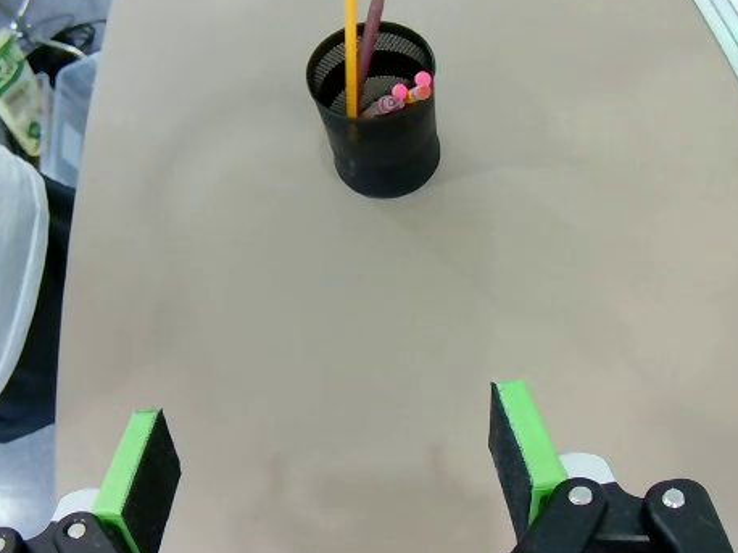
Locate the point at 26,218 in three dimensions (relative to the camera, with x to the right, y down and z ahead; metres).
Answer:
(-0.379, -0.062, 0.570)

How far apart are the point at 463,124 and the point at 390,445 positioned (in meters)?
0.248

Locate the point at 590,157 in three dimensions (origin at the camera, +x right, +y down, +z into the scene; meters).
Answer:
(0.171, -0.089, 0.420)

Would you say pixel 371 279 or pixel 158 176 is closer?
pixel 371 279

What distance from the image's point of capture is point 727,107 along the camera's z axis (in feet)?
1.372

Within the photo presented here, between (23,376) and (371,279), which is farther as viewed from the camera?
(23,376)

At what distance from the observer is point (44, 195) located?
0.609 m

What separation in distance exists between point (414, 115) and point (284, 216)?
0.464 ft

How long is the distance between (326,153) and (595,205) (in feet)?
0.690

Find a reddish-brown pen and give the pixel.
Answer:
(371, 21)

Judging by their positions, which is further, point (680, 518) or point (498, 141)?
point (498, 141)

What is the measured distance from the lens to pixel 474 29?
1.572ft

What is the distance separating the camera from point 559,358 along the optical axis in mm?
373

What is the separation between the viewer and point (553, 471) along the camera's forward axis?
0.349ft

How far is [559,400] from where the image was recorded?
36.3cm

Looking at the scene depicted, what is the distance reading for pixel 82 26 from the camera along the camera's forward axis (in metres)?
1.956

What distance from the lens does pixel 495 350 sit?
38.1 cm

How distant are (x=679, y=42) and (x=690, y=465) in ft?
1.166
